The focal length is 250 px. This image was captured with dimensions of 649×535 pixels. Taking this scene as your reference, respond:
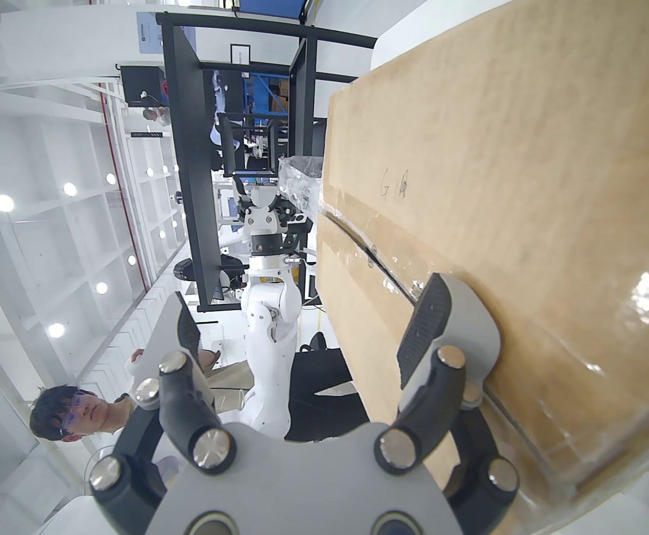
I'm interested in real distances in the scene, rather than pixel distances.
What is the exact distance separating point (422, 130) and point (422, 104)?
1.5 centimetres

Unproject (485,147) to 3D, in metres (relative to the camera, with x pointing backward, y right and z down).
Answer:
(-0.100, 0.066, -0.049)

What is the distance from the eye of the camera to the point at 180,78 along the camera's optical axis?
575 millimetres

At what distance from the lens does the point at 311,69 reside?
623 millimetres

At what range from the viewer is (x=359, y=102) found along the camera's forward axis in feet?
0.642

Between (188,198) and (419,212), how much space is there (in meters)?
0.695

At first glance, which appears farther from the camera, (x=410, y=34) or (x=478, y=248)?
(x=410, y=34)

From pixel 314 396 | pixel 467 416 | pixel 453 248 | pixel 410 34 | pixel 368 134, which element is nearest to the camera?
pixel 467 416

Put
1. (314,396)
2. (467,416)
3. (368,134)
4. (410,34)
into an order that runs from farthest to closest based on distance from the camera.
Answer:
(314,396) → (410,34) → (368,134) → (467,416)

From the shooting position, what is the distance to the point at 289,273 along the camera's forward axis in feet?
1.519

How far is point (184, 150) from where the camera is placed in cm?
62.0

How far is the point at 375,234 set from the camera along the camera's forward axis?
19.2 cm

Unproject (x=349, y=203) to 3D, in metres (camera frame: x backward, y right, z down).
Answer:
(-0.232, 0.023, -0.057)

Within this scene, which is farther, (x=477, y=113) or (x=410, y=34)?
(x=410, y=34)

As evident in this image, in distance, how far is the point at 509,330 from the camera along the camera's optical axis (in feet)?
0.307

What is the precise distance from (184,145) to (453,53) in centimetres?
69.1

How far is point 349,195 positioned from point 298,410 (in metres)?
0.862

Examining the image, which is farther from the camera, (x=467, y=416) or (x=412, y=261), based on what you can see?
(x=412, y=261)

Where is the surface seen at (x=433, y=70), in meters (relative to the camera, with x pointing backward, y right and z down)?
(-0.121, 0.055, -0.100)

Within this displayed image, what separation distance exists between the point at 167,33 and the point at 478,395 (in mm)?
810

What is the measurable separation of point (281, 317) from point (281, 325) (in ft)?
0.050

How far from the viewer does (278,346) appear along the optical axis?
46.2 cm

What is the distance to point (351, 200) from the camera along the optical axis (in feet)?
0.743
